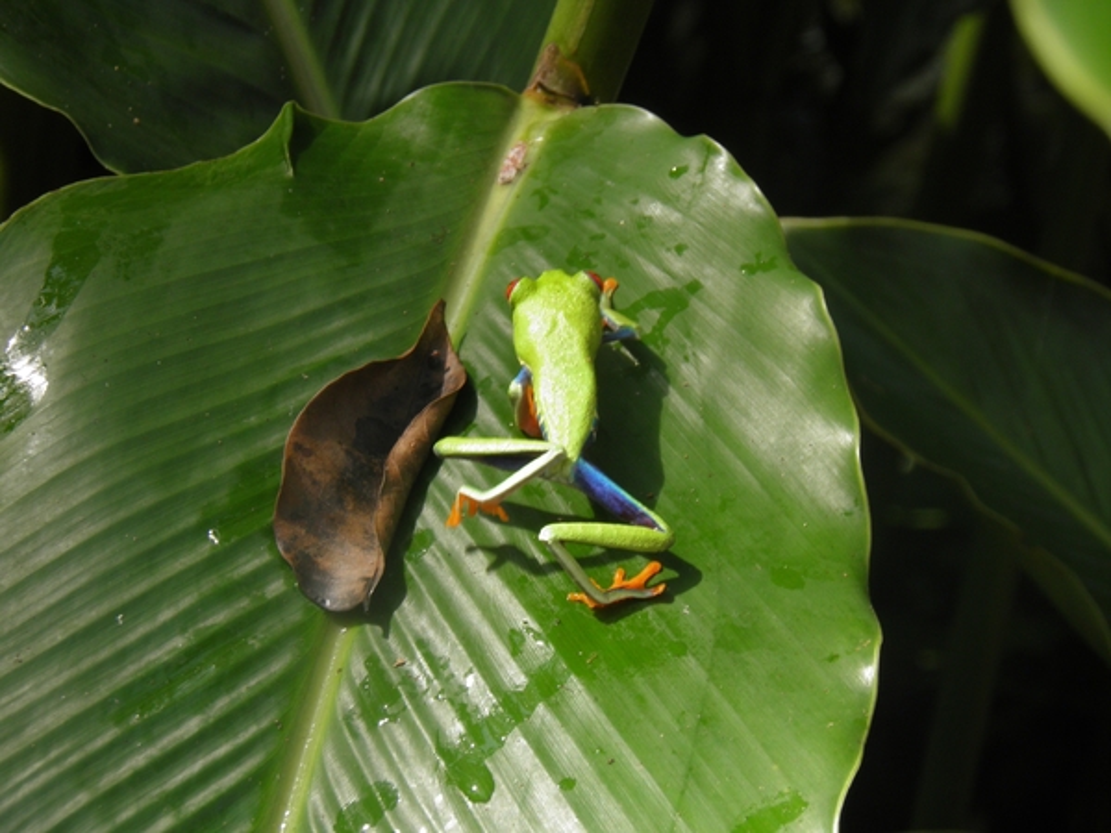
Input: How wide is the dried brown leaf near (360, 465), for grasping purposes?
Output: 3.1cm
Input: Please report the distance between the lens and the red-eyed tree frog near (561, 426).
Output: 33.4cm
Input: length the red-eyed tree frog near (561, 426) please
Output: 8.1cm
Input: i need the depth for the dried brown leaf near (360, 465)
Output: 33.5cm
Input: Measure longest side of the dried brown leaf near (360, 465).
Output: 7.6cm
